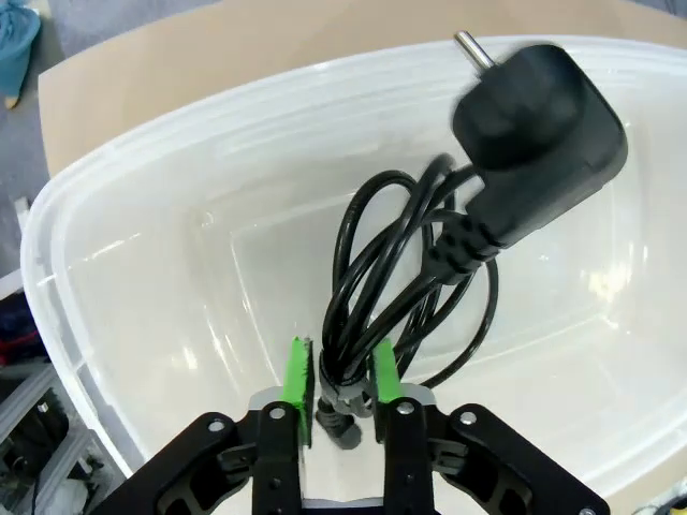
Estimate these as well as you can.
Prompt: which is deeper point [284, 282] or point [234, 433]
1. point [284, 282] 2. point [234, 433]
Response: 1

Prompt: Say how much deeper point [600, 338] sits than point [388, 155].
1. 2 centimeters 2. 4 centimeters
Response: 2

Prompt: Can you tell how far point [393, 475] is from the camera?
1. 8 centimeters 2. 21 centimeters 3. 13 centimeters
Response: 1

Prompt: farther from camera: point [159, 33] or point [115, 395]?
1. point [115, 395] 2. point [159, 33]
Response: 2

